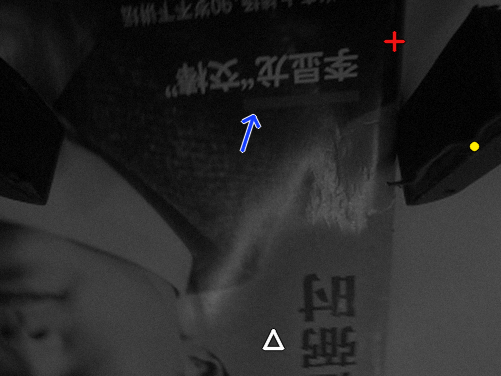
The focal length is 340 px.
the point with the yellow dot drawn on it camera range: 6 centimeters
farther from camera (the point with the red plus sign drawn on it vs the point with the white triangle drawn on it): the point with the white triangle drawn on it
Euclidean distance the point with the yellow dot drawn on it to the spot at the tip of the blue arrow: 5 centimeters
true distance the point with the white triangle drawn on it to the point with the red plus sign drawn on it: 9 centimeters
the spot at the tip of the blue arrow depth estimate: 9 centimeters
